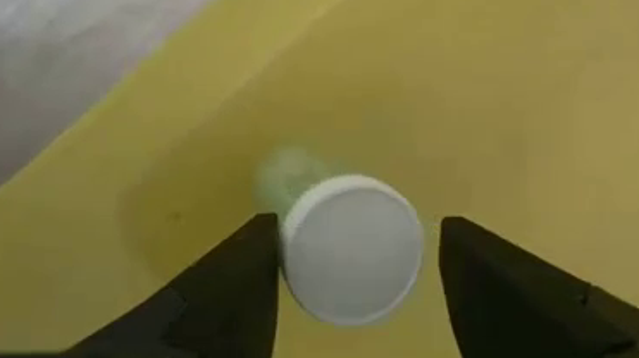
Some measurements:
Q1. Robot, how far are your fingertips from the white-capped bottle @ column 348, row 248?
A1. 0.011 metres

